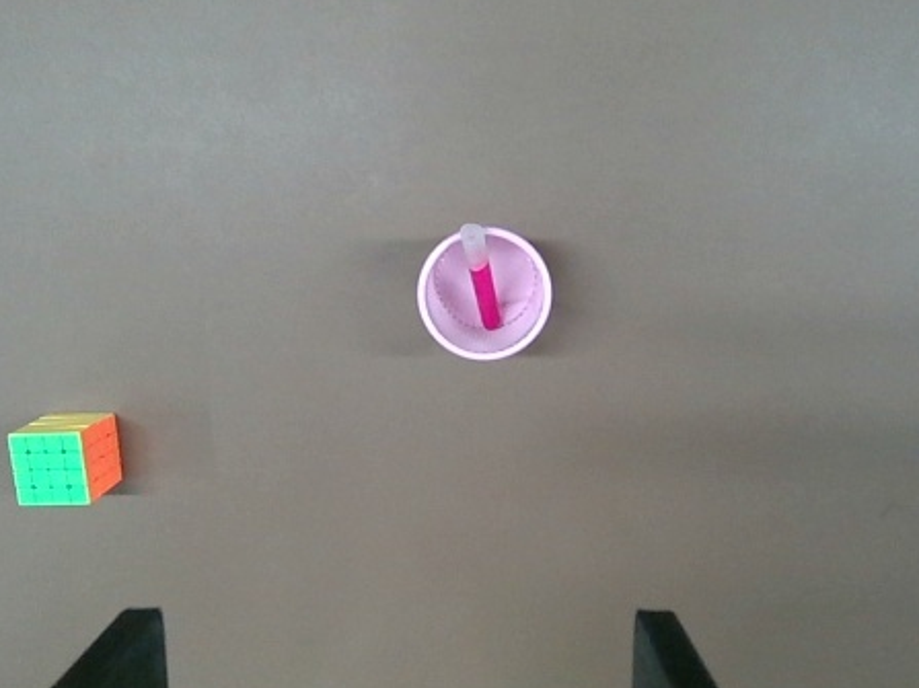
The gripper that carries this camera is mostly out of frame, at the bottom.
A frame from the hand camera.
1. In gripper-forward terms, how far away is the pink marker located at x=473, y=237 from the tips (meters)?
0.375 m from the fingertips.
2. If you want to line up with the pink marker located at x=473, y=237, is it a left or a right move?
Right.
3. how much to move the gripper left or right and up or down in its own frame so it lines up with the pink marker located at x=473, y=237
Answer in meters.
It's 0.026 m to the right and 0.111 m up in the gripper's frame.
